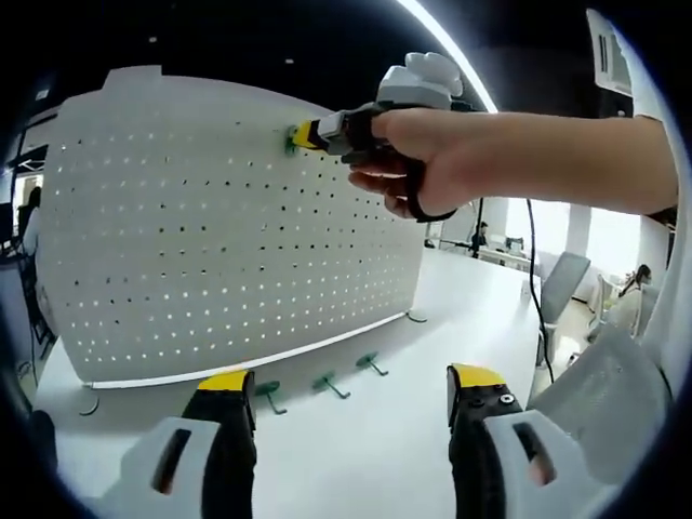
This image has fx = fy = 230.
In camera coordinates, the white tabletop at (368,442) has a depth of 19.9 centimeters.
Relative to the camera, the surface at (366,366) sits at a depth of 34.8 centimeters.
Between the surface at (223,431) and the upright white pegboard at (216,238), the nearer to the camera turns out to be the surface at (223,431).
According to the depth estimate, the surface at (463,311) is 60.7 centimeters from the camera.
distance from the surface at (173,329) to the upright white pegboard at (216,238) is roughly 12.8 centimeters
